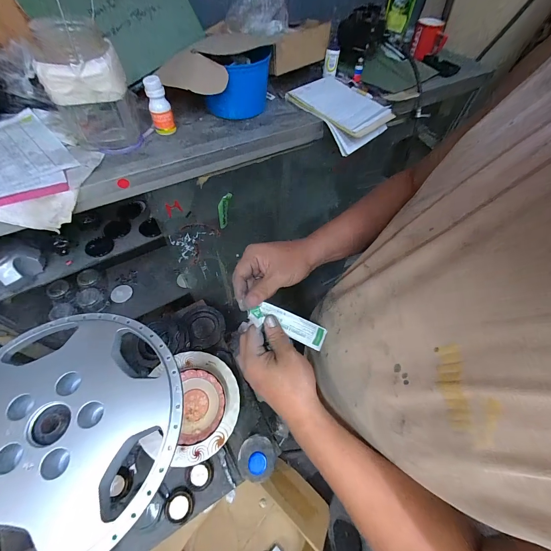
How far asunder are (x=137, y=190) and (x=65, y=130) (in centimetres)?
19.4

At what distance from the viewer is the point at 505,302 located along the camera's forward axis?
0.586 ft

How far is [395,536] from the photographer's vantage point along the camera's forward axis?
24.3 centimetres

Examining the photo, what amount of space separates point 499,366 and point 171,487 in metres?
0.73

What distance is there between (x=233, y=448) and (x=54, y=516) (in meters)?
0.35

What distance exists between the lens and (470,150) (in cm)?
23.1

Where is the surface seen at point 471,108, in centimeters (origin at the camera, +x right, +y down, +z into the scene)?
(62.7, -53.3, 84.5)

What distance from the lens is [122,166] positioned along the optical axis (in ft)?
1.60

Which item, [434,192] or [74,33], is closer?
[434,192]

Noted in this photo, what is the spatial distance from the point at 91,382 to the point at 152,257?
1.739ft

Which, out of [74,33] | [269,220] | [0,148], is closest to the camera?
[74,33]

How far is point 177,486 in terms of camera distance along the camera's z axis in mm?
619

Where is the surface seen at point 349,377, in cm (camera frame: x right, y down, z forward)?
(8.6, 11.8, 30.8)

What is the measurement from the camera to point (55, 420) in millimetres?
406

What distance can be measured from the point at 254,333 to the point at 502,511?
25.6 cm

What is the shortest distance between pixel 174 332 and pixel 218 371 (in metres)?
0.19

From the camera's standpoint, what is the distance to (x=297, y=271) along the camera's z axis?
1.181ft

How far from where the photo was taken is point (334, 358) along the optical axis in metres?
0.33

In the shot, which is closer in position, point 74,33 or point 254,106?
point 74,33

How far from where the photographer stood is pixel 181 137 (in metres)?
0.55

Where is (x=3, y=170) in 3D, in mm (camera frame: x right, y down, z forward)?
(-460, -177, 447)

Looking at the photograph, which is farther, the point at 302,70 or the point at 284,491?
the point at 284,491

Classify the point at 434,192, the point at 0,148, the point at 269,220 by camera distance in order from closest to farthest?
the point at 434,192, the point at 0,148, the point at 269,220
